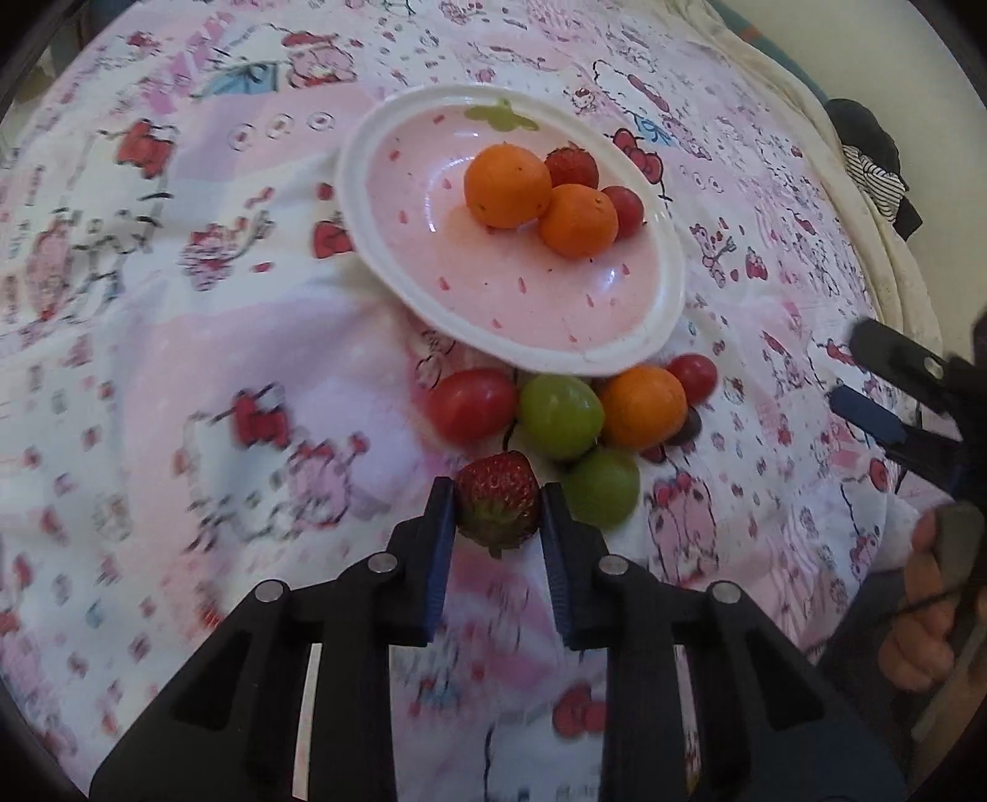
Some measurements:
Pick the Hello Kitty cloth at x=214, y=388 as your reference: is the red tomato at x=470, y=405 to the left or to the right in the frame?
Right
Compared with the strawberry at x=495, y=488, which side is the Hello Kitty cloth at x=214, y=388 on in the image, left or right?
Left
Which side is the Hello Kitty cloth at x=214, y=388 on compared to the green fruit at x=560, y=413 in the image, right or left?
Left
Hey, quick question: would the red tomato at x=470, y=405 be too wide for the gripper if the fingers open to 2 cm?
Yes
